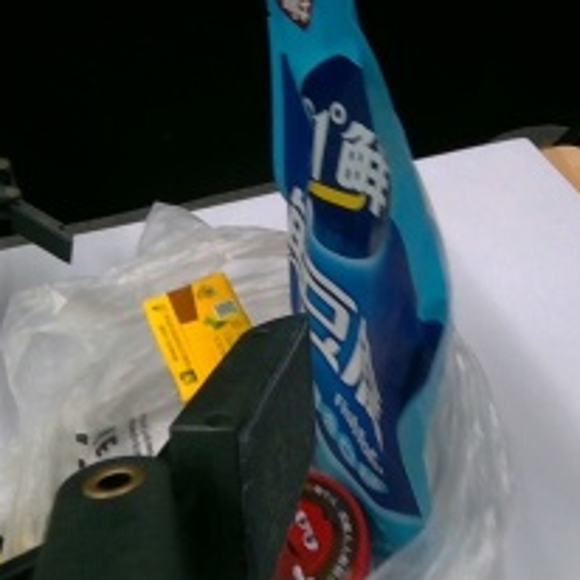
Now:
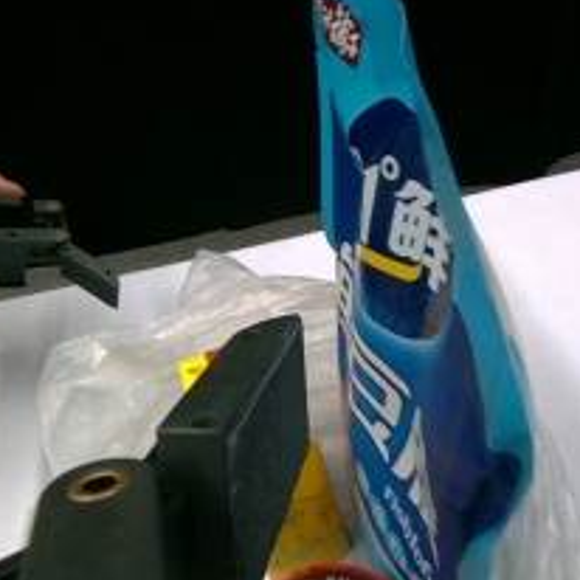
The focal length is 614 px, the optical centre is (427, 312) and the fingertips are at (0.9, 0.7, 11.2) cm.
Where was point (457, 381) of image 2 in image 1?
[395, 284]
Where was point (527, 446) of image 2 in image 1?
[447, 313]
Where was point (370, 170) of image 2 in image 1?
[320, 115]
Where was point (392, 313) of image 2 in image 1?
[340, 238]
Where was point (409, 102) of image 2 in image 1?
[356, 58]
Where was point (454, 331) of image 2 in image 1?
[393, 245]
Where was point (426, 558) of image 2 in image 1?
[372, 446]
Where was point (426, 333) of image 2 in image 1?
[369, 253]
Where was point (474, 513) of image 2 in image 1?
[411, 385]
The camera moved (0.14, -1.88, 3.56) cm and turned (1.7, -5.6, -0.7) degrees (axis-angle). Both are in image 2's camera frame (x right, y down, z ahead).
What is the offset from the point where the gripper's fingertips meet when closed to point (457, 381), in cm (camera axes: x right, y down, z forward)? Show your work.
Same point in image 1: (395, 284)
Lens distortion: small
Corrected for the turn = (395, 284) rotated by (-1.7, 5.6, 0.7) degrees = (455, 302)
Parallax in y = 302 - 381 = -79 px
Pixels from centre = 302 - 312 = -10 px
Depth = (focal length * move down - pixels from centre * move ahead) / parallax = (614 * (-1.88) - (-10) * 3.56) / (-79) = (-1154.32 - (-35.6)) / (-79) = -1118.72 / (-79) = 14.2 cm
Right of the camera = (x - centre x) * depth / focal length = (457 - 427) * 14.2 / 614 = 0.7 cm
Down from the camera = (y - centre y) * depth / focal length = (381 - 312) * 14.2 / 614 = 1.6 cm
From the fingertips = (right, down, depth) - fingertips = (0.7, 1.6, 14.2) - (0.9, 0.7, 11.2) = (-0.2, 0.9, 3.0) cm
Would the fingertips close on that exact spot? no
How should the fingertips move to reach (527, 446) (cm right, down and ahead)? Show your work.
Same point in image 1: (447, 313)
Lens distortion: small
Corrected for the turn = (447, 313) rotated by (-1.7, 5.6, 0.7) degrees = (507, 332)
Parallax in y = 332 - 446 = -114 px
Pixels from centre = 332 - 312 = 20 px
Depth = (focal length * move down - pixels from centre * move ahead) / parallax = (614 * (-1.88) - 20 * 3.56) / (-114) = (-1154.32 - 71.2) / (-114) = -1225.52 / (-114) = 10.8 cm
Right of the camera = (x - centre x) * depth / focal length = (527 - 427) * 10.8 / 614 = 1.8 cm
Down from the camera = (y - centre y) * depth / focal length = (446 - 312) * 10.8 / 614 = 2.4 cm
From the fingertips = (right, down, depth) - fingertips = (1.8, 2.4, 10.8) - (0.9, 0.7, 11.2) = (0.9, 1.7, -0.4) cm
Would the fingertips close on that exact spot? maybe
